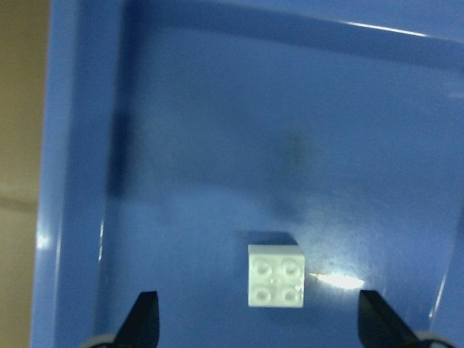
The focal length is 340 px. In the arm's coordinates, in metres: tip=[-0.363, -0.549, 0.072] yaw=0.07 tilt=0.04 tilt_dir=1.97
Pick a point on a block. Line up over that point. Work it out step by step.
Block: at (276, 266)
Going straight down, the gripper lands at: (255, 258)
Gap right in the image ≈ 0.013 m
Gap up in the image ≈ -0.005 m
Image right, in the arm's axes = (cos(yaw), sin(yaw)) = (cos(0.07), sin(0.07)) = (0.998, 0.070)
Image up, in the arm's axes = (-sin(yaw), cos(yaw)) = (-0.070, 0.998)
Move = gap right × image right + gap up × image up = 0.013 × (0.998, 0.070) + (-0.005) × (-0.070, 0.998) = (0.013, -0.004) m
Goal = tip + move = (-0.363, -0.549) + (0.013, -0.004) = (-0.350, -0.553) m
Distance to move = √(0.013² + (-0.004)²) = 0.014 m
Lined up before the move (within 0.02 m)? 0.014 < 0.02, so yes
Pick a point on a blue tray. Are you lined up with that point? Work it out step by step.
Blue tray: at (214, 128)
Going straight down, the gripper lands at: (255, 258)
Gap right in the image ≈ -0.025 m
Gap up in the image ≈ 0.085 m
Image right, in the arm's axes = (cos(yaw), sin(yaw)) = (cos(0.07), sin(0.07)) = (0.998, 0.070)
Image up, in the arm's axes = (-sin(yaw), cos(yaw)) = (-0.070, 0.998)
Move = gap right × image right + gap up × image up = -0.025 × (0.998, 0.070) + 0.085 × (-0.070, 0.998) = (-0.031, 0.083) m
Goal = tip + move = (-0.363, -0.549) + (-0.031, 0.083) = (-0.394, -0.466) m
Distance to move = √((-0.031)² + 0.083²) = 0.089 m
Lined up (within 0.02 m)? 0.089 ≥ 0.02, so no
